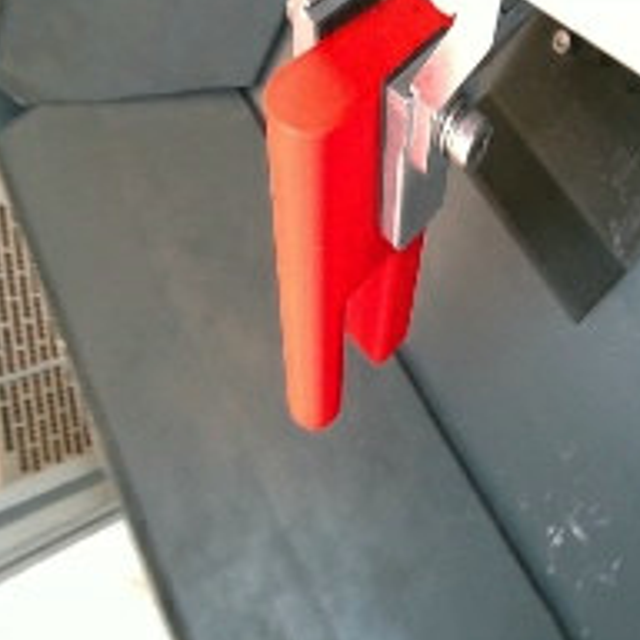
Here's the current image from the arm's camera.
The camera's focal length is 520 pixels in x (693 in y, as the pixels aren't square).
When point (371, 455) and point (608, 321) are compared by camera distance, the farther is point (371, 455).
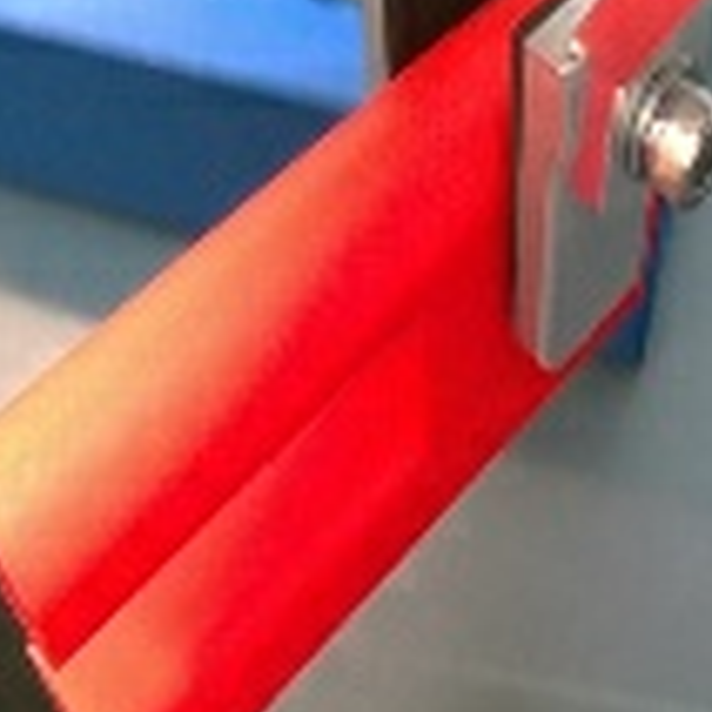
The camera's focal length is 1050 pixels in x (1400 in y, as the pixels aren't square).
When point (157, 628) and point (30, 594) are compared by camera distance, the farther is point (157, 628).
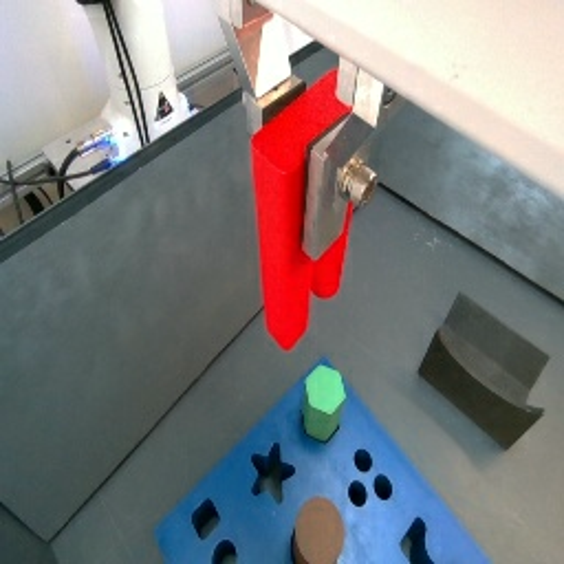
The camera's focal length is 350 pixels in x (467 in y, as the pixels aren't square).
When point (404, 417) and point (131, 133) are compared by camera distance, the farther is point (131, 133).
